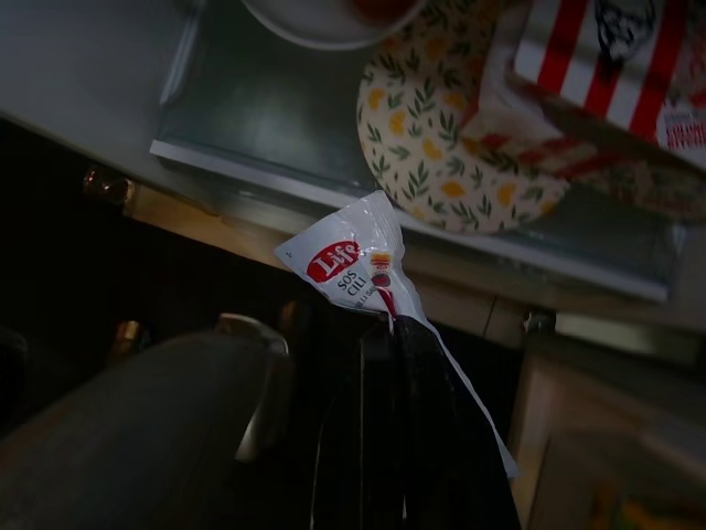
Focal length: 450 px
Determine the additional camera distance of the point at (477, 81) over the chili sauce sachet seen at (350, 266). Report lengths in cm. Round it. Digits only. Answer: 16
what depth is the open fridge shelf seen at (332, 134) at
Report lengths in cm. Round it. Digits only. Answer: 31
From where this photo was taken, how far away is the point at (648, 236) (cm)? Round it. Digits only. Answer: 30
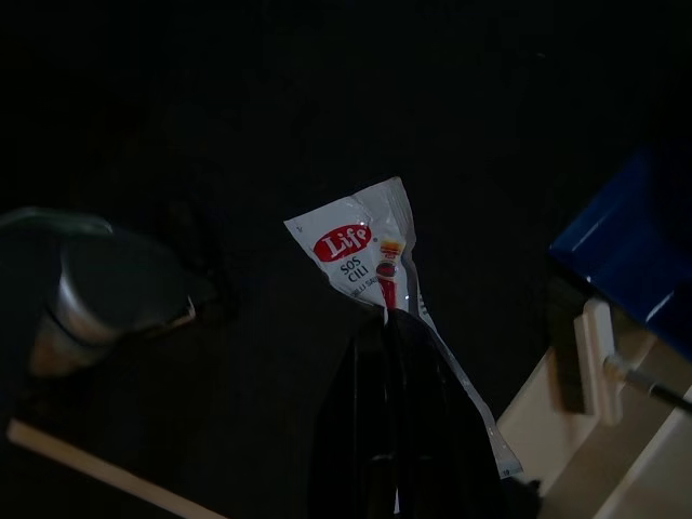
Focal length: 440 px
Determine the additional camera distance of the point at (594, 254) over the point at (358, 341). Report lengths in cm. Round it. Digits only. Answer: 51
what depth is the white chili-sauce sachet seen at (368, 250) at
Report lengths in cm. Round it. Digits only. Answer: 12
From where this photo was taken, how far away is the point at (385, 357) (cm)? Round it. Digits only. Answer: 9
